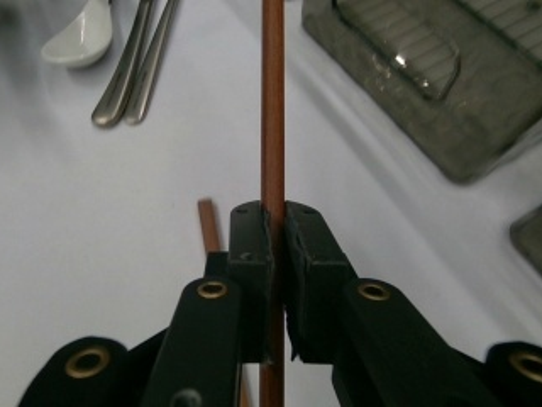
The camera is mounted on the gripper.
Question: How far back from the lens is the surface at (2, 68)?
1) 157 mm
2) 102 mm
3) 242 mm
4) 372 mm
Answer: 3) 242 mm

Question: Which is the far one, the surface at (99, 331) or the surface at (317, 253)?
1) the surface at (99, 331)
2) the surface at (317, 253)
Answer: 1) the surface at (99, 331)

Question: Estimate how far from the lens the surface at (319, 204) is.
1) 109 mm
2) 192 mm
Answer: 2) 192 mm

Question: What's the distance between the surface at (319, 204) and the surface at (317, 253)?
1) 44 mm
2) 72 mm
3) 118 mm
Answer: 3) 118 mm

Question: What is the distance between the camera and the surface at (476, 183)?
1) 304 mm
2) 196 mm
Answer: 2) 196 mm

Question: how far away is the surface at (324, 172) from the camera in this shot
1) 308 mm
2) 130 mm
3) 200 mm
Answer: 3) 200 mm

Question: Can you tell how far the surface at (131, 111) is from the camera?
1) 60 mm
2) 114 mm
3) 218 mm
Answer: 3) 218 mm

